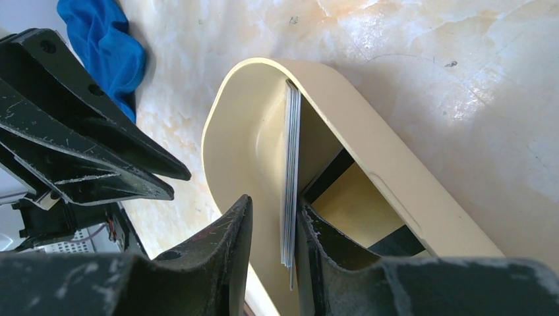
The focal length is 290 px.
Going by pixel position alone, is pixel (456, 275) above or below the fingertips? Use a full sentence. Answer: In the picture, pixel (456, 275) is below the fingertips.
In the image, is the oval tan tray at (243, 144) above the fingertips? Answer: Yes.
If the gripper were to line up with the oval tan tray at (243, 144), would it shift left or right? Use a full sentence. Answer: The oval tan tray at (243, 144) lies to the gripper's left.
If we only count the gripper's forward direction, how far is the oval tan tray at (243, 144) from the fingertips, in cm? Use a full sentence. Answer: Projected onto the approach axis, the distance from the fingertips to the oval tan tray at (243, 144) comes to 4.7 centimetres.
